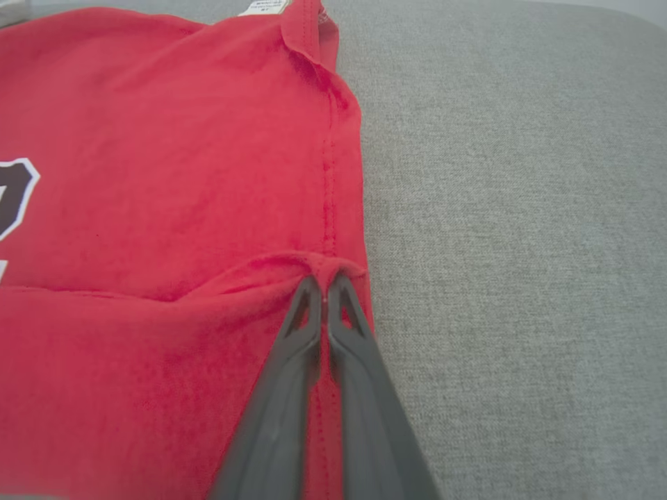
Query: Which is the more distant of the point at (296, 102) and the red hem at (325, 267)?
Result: The point at (296, 102)
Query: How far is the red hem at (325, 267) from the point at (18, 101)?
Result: 0.196 metres
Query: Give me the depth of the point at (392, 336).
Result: 0.123 metres
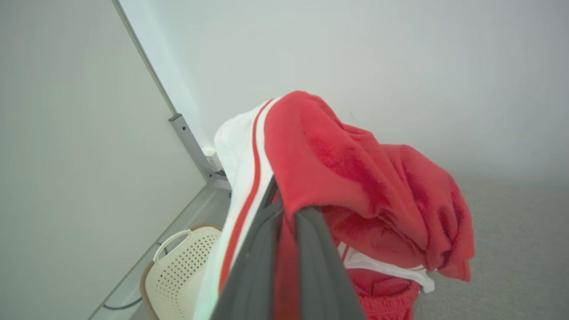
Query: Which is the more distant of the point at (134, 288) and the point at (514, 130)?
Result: The point at (134, 288)
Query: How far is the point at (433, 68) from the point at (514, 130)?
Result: 0.193 metres
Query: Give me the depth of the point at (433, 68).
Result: 0.388 metres
